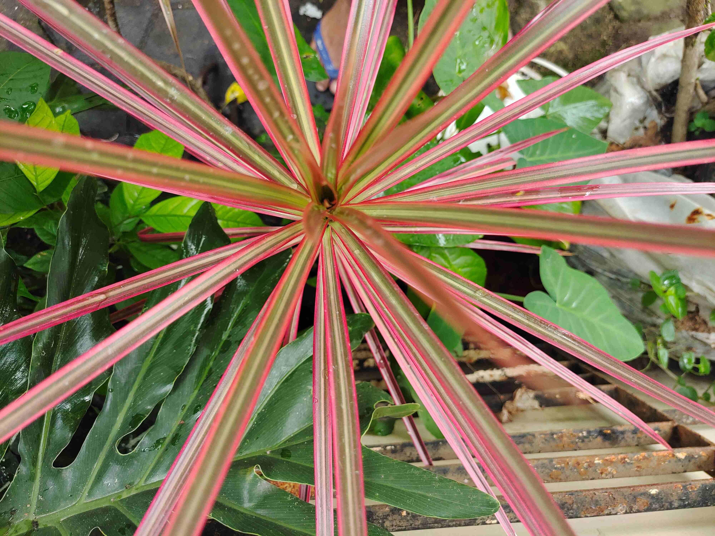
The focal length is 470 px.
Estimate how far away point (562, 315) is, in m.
0.517
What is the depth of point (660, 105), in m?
0.703
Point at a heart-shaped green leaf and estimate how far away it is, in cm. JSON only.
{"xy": [583, 307], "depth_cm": 51.3}
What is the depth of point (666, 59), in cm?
66.8
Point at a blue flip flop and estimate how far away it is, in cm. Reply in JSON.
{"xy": [325, 54], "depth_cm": 68.8}
